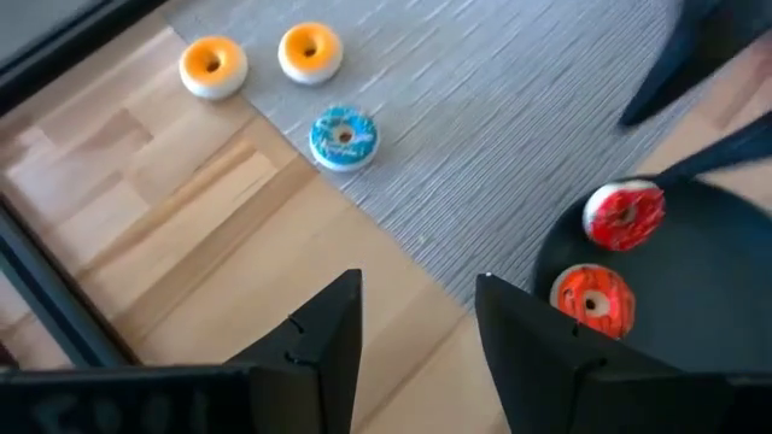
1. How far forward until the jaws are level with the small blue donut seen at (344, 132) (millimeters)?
About 193 millimeters
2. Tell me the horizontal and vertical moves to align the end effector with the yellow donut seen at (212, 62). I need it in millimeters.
150 millimeters to the left, then 69 millimeters up
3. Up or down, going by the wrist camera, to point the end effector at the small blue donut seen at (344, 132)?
Up
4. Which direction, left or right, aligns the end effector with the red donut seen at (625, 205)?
Right
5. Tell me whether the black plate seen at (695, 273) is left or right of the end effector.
Right
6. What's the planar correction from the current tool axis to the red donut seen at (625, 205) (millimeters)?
141 millimeters to the right, then 20 millimeters down
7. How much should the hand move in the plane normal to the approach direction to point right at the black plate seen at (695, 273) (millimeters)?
223 millimeters to the right, then 83 millimeters down
